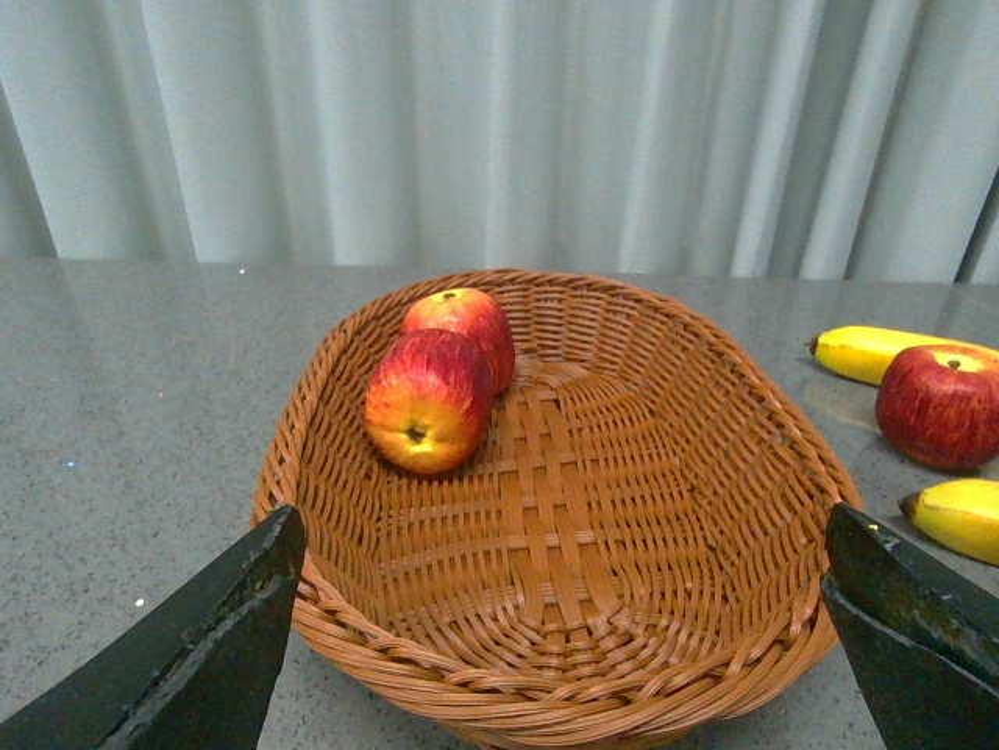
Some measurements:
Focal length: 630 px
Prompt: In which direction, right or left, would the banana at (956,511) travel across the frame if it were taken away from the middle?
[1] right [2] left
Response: [1] right

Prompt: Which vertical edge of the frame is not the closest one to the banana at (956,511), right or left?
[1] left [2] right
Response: [1] left

